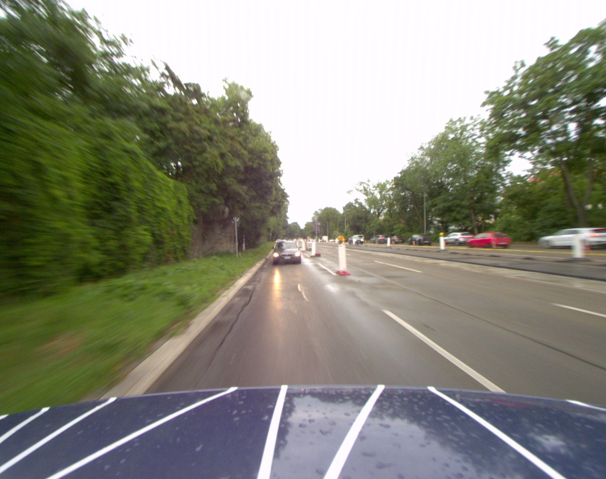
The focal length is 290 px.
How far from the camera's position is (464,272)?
1188 centimetres

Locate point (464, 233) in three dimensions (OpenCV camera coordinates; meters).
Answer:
(18.79, -0.62, 34.84)

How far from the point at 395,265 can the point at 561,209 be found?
928 inches

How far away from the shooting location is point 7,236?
4967mm

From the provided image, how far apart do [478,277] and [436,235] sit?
39512mm

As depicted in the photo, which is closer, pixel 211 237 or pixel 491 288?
pixel 491 288

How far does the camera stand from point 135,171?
940cm

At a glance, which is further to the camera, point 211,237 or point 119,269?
point 211,237

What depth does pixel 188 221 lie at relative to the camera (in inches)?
593

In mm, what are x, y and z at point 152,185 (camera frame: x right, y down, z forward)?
(-5552, -1974, 10163)

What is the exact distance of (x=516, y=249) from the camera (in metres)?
22.2

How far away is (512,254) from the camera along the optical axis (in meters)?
18.6

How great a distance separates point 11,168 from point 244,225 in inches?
733

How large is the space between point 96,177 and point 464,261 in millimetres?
17277

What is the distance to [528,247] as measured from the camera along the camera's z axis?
2485 cm

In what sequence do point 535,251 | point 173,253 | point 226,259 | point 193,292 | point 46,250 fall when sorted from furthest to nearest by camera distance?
point 535,251 → point 226,259 → point 173,253 → point 193,292 → point 46,250

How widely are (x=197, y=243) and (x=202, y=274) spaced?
9706 mm

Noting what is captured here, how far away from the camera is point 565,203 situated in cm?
2815

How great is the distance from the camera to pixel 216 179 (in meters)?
15.7

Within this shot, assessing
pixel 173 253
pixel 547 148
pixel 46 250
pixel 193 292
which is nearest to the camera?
pixel 46 250

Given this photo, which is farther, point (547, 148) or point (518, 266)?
point (547, 148)

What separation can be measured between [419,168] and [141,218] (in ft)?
138

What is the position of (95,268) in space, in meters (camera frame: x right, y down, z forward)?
(-6.25, 0.87, 8.19)
